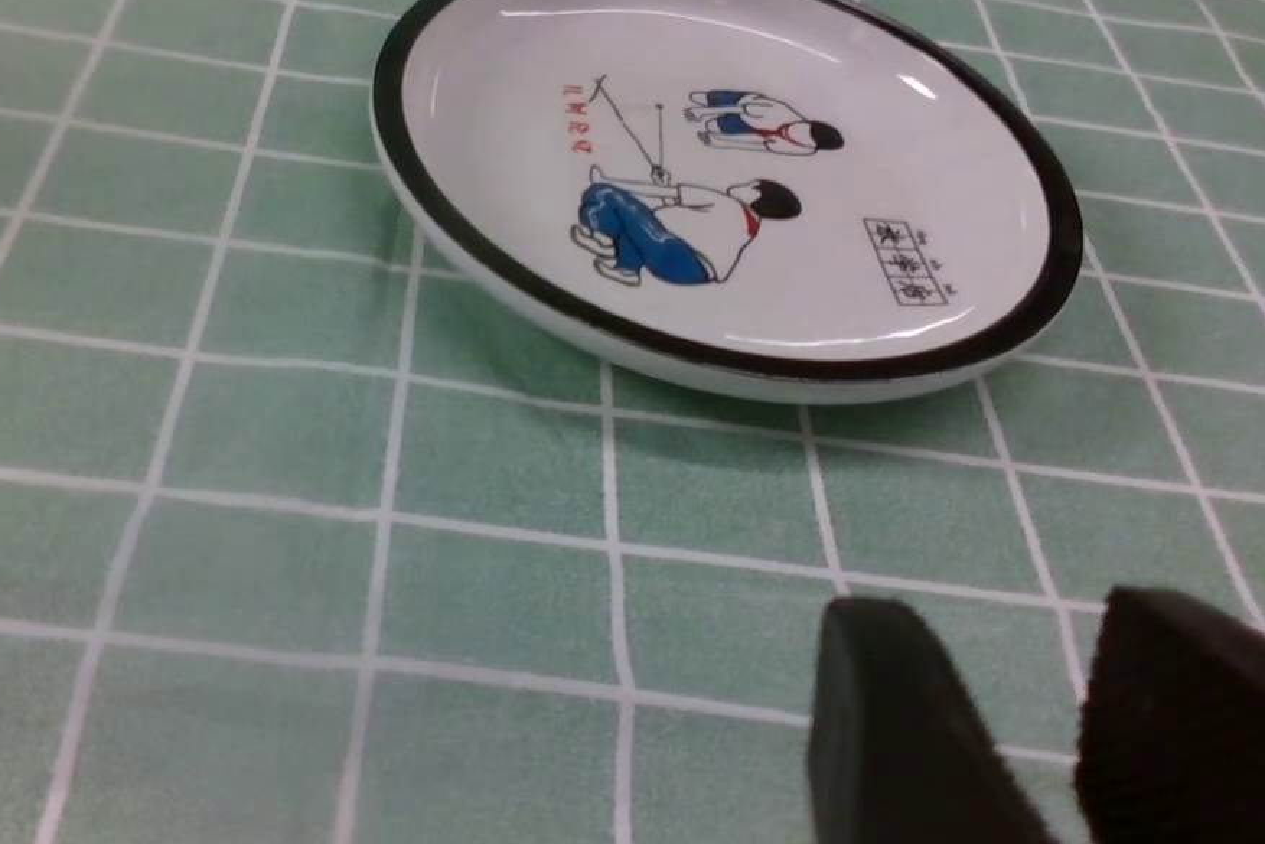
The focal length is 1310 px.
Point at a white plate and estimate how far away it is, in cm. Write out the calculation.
Position in the image: (729, 179)
Edge pixels: (376, 75), (1073, 282)
Size in pixels = √((1073 - 376)² + (282 - 75)²) = 727 px
Actual size ≈ 18.8 cm
Distance from the camera = focal length × actual size / size in pixels = 1310 × 18.8 / 727 = 33.9 cm
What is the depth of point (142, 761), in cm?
22.5
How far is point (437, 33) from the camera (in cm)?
36.9
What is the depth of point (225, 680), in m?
0.238
